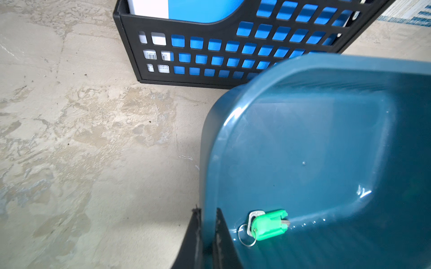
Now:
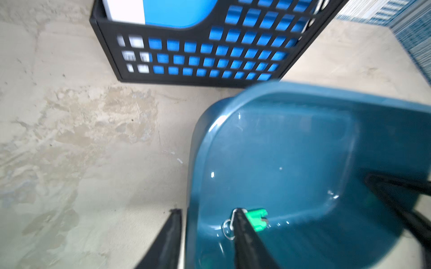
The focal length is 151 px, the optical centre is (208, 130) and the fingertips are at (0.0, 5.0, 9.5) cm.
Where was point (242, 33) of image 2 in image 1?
[274, 29]
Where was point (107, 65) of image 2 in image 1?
[128, 65]
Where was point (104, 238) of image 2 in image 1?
[115, 249]
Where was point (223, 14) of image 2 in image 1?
[254, 7]
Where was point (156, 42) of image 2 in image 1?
[179, 39]
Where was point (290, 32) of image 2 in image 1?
[331, 26]
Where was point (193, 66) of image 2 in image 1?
[216, 66]
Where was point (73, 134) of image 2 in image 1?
[90, 133]
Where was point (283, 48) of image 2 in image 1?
[320, 46]
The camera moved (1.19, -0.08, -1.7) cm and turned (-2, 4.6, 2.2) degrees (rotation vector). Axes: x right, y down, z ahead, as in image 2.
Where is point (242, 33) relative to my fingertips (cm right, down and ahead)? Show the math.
Same point in image 1: (274, 29)
Lens distortion: small
Corrected for the turn = (274, 29) rotated by (2, -4.6, -2.2) degrees = (257, 22)
Parallax in x = 257 − 242 = 15 px
Pixels from centre = 257 − 208 = 49 px
Depth = (focal length × move right − pixels from centre × move ahead) ÷ parallax = (151 × 1.19 − 49 × (-1.7)) ÷ 15 = (179.69 − (-83.3)) ÷ 15 = 262.99 ÷ 15 = 17.5 cm
Right of the camera ≈ 4.0 cm
Down from the camera ≈ -10.6 cm
From the fingertips = (right, down, depth) − fingertips = (4.0, -10.6, 17.5) − (0.0, 5.0, 9.5) = (4.0, -15.6, 8.0) cm
Is that point where the fingertips would close? no
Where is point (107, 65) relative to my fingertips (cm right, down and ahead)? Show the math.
Same point in image 1: (128, 65)
Lens distortion: small
Corrected for the turn = (128, 65) rotated by (2, -4.6, -2.2) degrees = (108, 59)
Parallax in y = 59 − 65 = -6 px, too small to triangulate
Depth ≈ 23.0 cm
Right of the camera ≈ -15.4 cm
Down from the camera ≈ -9.3 cm
From the fingertips = (right, down, depth) − fingertips = (-15.4, -9.3, 23.0) − (0.0, 5.0, 9.5) = (-15.4, -14.3, 13.5) cm
Is that point where the fingertips would close? no
